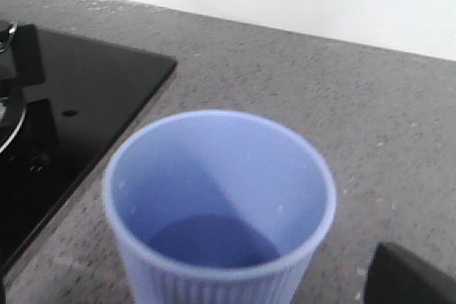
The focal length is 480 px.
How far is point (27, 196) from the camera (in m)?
0.304
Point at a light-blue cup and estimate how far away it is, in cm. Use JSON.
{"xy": [220, 196], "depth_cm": 22.5}
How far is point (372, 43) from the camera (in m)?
0.455
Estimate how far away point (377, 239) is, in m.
0.289
